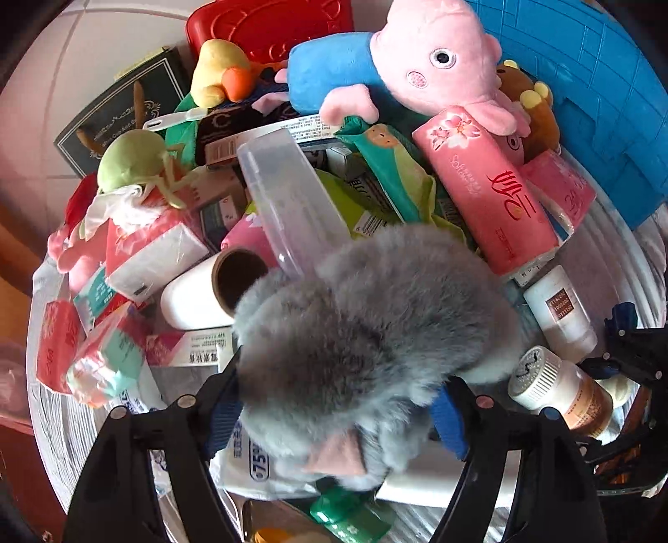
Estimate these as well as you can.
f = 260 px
### Tell me the distance between the camera and pixel (127, 375).
5.4 in

### Where along the depth axis is pixel (250, 348), counting from the camera?
3.7 in

### Looking at this photo, is pixel (314, 264) or pixel (470, 135) farther from where the picture was taken?
pixel (470, 135)

### depth from camera for pixel (262, 363)
3.5 in

### How far off is pixel (504, 257) from whoever took this picture?
4.6 in

### dist pixel (127, 375) to pixel (504, 257)?
10.3 in

